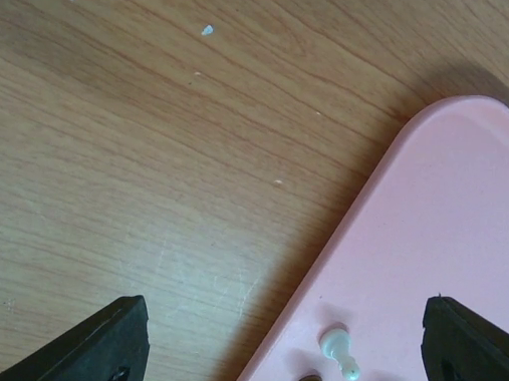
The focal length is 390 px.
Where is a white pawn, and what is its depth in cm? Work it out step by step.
Location: (334, 343)
Opposite edges: (331, 330), (346, 379)
Apparent size = sqrt((346 - 331)^2 + (379 - 330)^2) = 51 px
Actual size ≈ 2.3 cm
Depth = focal length * actual size / apparent size = 390 * 2.3 / 51 = 17.6 cm
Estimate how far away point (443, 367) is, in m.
0.08
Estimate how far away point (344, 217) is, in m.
0.17
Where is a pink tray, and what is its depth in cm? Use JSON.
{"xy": [473, 213], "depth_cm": 19.1}
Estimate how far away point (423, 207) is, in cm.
18.1
